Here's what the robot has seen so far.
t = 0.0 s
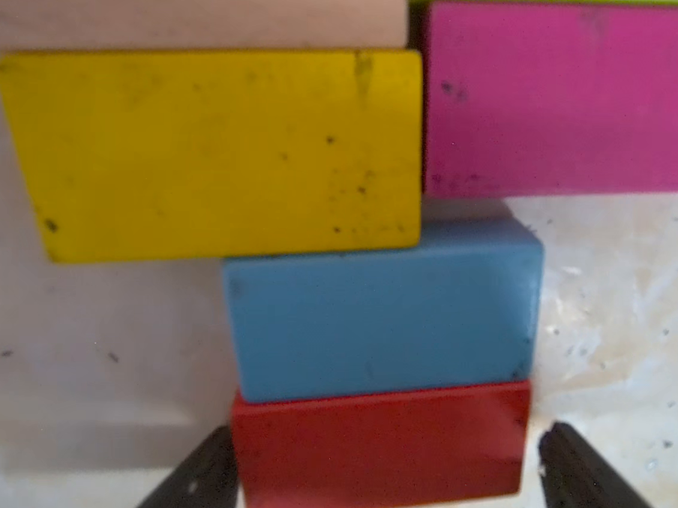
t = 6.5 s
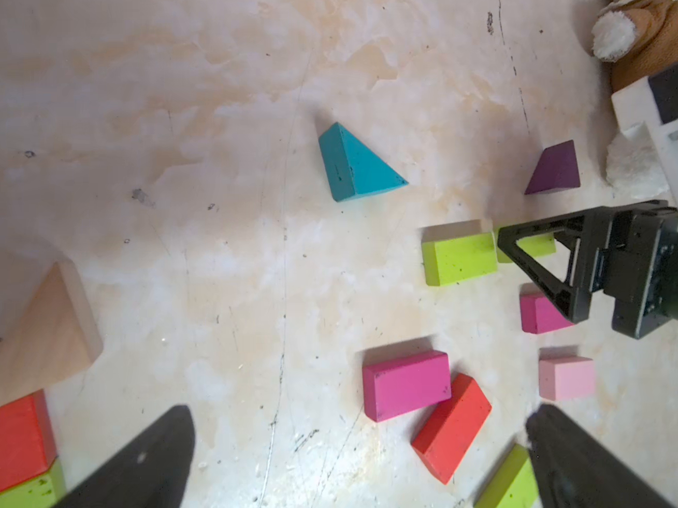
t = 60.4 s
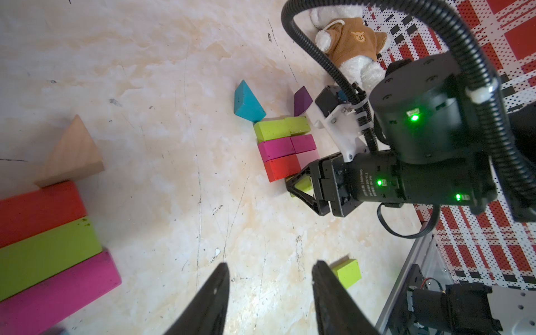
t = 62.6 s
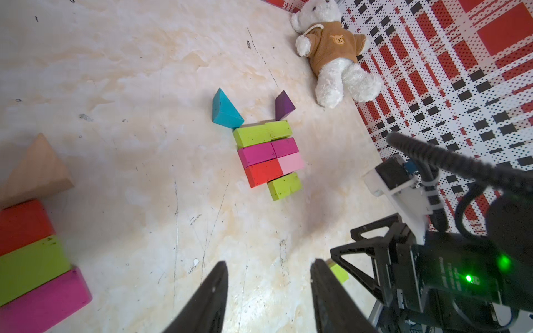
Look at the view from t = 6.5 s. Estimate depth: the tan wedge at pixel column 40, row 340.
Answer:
Depth: 12.8 cm.
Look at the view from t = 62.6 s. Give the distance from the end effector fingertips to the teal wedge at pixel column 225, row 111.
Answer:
22.1 cm away.
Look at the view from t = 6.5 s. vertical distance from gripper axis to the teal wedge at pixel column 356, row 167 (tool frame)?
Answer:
Roughly 2.6 cm up.
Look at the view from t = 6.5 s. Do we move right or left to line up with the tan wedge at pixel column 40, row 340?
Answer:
The tan wedge at pixel column 40, row 340? left.
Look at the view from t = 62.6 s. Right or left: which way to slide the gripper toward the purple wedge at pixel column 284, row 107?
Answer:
It's right for the purple wedge at pixel column 284, row 107.
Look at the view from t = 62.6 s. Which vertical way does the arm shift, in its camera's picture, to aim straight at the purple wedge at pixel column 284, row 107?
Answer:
It's up.
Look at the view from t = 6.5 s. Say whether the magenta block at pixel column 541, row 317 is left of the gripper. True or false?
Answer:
False.
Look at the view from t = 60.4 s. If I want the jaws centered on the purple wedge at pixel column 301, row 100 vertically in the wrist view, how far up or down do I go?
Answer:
Go 2.9 cm up.
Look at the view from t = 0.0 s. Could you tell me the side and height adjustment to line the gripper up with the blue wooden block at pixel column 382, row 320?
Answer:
About 0.2 cm left and 3.8 cm up.
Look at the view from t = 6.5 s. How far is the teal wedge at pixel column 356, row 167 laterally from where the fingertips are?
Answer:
It's 0.3 cm left.
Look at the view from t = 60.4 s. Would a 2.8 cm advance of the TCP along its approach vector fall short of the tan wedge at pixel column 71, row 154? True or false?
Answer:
True.
